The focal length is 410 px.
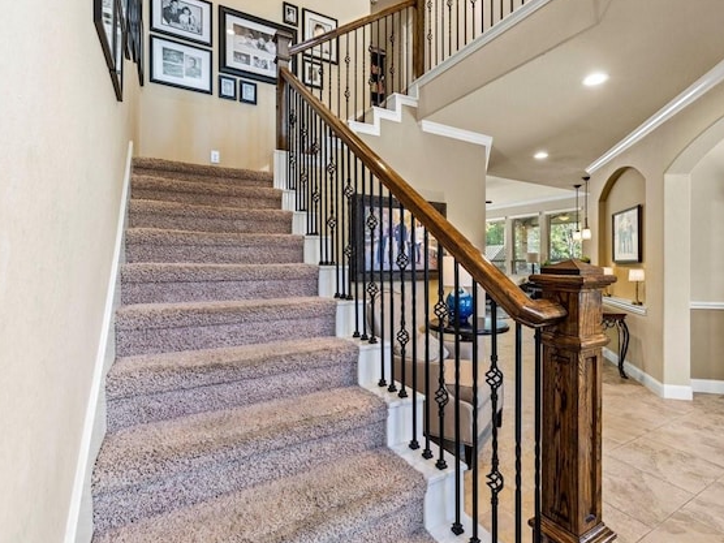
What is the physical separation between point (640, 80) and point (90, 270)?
140 inches

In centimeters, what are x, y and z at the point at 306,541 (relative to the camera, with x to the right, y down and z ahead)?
(-16, 81, 123)

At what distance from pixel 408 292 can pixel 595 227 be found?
322cm

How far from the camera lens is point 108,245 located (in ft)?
5.72

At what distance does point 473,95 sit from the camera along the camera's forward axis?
10.6 feet

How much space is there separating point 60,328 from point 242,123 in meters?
3.90

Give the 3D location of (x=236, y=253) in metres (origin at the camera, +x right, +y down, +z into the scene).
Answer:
(-0.74, -0.11, 2.45)

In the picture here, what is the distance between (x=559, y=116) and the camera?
3.58 m

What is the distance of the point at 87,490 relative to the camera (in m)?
1.19

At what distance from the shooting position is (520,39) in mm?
2708

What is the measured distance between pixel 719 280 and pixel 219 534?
4734 millimetres

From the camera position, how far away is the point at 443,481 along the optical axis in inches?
58.1

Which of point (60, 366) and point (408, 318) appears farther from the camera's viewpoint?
point (408, 318)

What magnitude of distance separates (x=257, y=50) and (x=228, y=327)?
12.1ft

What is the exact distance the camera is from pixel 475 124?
12.8 feet

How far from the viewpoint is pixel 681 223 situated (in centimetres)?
361

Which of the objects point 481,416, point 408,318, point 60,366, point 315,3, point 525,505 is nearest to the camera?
point 60,366

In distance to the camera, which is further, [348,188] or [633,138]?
[633,138]

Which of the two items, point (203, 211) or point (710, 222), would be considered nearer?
point (203, 211)

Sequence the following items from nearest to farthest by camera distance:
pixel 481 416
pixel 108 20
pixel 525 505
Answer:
pixel 108 20 < pixel 525 505 < pixel 481 416

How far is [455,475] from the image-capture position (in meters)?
1.46

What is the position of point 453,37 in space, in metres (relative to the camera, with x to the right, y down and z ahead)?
(1.03, -2.61, 4.45)

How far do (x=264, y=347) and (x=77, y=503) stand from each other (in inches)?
35.2
